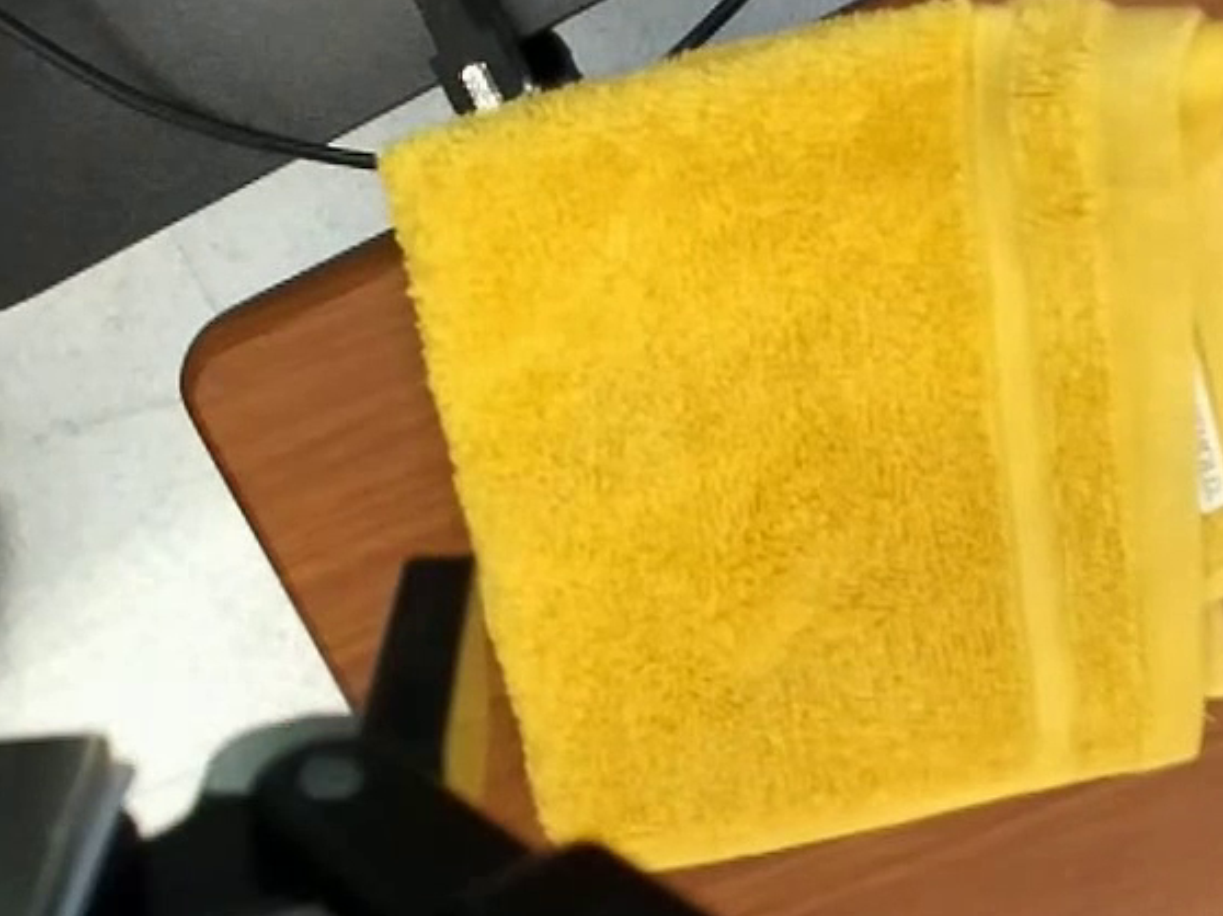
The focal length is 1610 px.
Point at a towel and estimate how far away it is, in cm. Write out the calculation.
Pixel: (776, 445)
Endpoints: (792, 31), (959, 808)
Size in the image = √((959 − 792)² + (808 − 31)²) = 795 px
True size ≈ 16.9 cm
Distance from the camera = focal length × true size / size in the image = 1610 × 16.9 / 795 = 34.2 cm
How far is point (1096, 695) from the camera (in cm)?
34.1
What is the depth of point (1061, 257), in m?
0.31
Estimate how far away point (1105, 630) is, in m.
0.34
